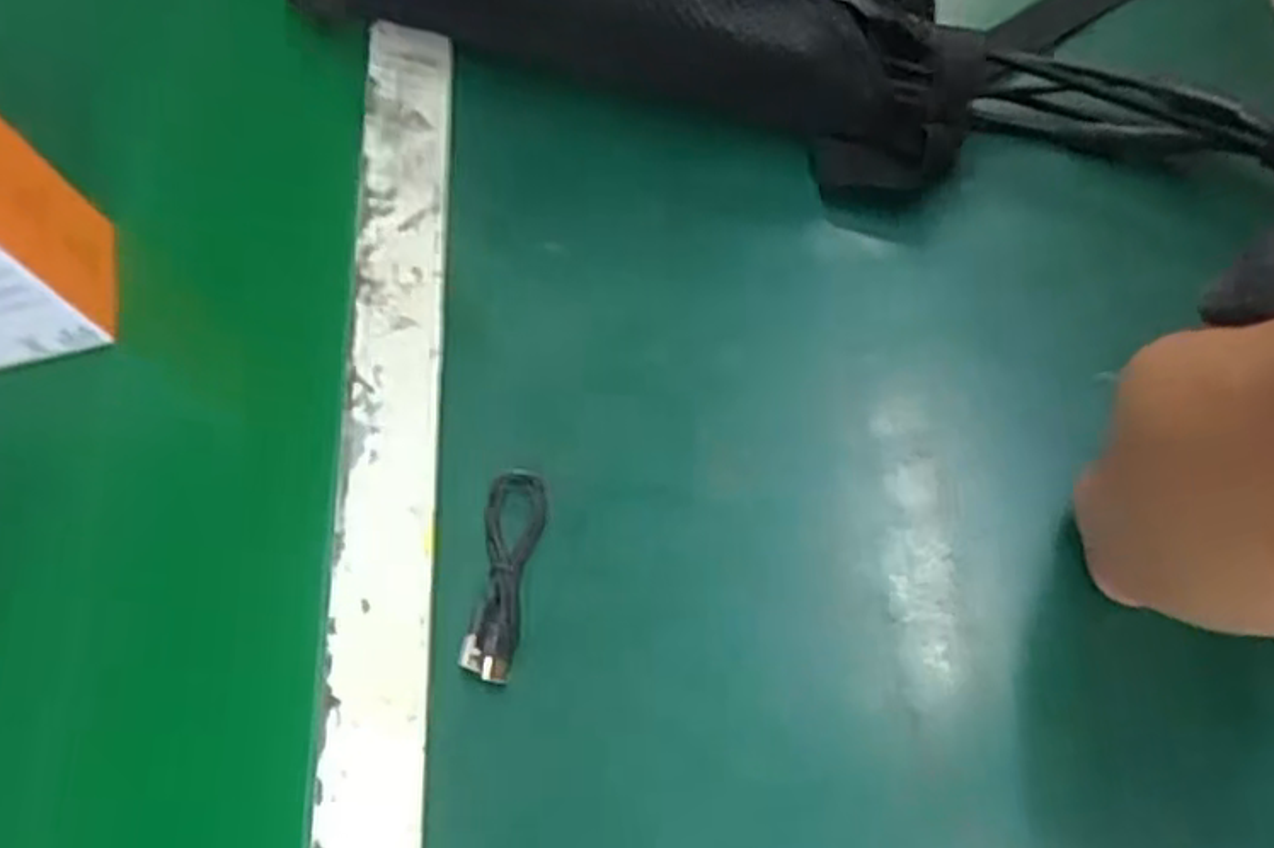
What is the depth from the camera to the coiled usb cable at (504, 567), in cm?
40.3
